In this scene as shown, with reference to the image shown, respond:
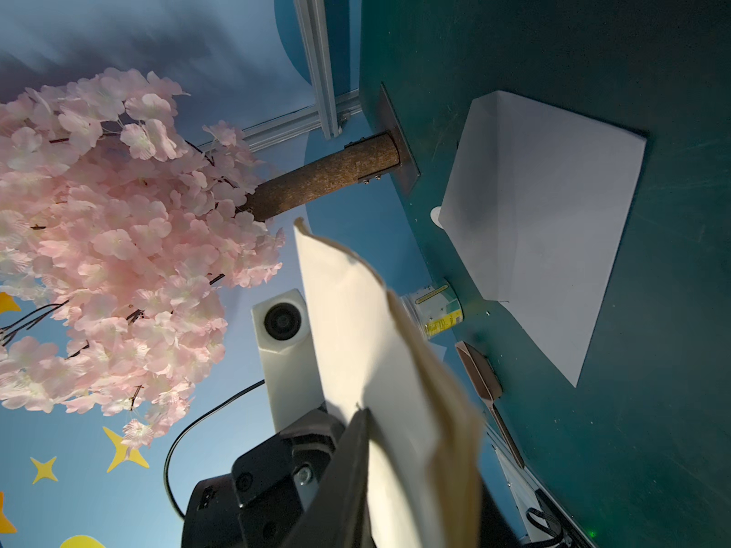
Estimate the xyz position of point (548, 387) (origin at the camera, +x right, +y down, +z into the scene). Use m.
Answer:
(0.195, 0.111, 0.314)

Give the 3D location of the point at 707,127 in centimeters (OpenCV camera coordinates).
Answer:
(13.2, -5.2, 10.2)

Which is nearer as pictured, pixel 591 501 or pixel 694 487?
pixel 694 487

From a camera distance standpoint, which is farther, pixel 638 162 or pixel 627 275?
pixel 627 275

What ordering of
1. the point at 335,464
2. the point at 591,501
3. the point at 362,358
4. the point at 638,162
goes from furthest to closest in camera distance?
the point at 591,501
the point at 638,162
the point at 362,358
the point at 335,464

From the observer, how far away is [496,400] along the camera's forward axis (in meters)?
0.514

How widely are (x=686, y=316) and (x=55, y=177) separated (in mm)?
555

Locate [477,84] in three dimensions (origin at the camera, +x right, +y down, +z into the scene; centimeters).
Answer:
(8.9, -14.0, 22.8)

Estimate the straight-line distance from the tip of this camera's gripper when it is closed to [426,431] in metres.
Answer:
0.025

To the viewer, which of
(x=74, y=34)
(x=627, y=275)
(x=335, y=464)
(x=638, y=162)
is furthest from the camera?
(x=74, y=34)

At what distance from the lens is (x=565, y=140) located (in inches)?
6.58

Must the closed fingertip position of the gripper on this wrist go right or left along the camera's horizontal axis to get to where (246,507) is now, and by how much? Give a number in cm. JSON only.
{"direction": "left", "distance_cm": 6.5}

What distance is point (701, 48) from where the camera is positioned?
0.095 meters

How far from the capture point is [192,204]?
0.432 metres

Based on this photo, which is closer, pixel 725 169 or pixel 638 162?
pixel 725 169

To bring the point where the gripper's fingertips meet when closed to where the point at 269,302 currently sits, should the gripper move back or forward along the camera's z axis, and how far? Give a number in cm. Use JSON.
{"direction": "forward", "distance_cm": 9.1}

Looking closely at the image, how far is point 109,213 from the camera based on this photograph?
1.237ft

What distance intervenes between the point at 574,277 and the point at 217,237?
413 millimetres

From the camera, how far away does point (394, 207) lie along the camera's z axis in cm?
69.1

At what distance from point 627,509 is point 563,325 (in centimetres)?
17.0

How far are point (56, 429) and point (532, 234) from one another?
3.071 ft

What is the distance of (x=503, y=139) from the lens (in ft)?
0.725

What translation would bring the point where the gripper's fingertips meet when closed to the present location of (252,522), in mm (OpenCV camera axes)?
(-61, 62, 57)

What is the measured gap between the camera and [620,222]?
0.506ft

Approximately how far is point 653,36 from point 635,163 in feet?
0.162

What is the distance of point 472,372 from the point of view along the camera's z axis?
20.94 inches

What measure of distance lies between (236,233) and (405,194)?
30.2cm
